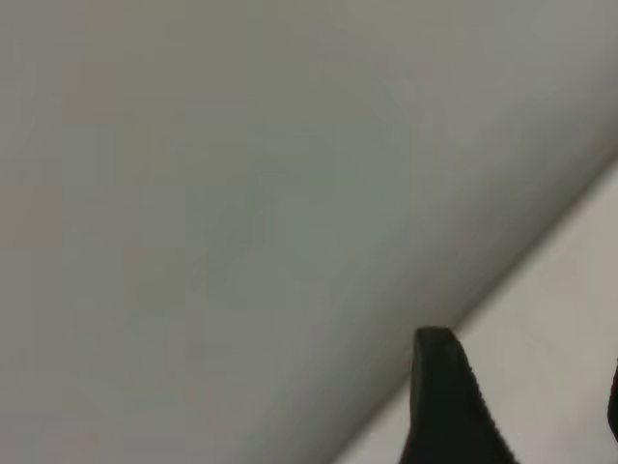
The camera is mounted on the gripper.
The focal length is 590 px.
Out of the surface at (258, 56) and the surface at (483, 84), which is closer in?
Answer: surface at (258, 56)
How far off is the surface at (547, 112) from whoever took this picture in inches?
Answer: 21.6
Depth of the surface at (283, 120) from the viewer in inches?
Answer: 15.1
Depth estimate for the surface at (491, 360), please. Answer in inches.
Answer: 21.4
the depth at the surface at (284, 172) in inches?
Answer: 15.9
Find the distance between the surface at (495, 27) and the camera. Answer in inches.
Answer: 18.0
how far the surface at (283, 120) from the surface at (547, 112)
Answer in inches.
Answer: 11.3
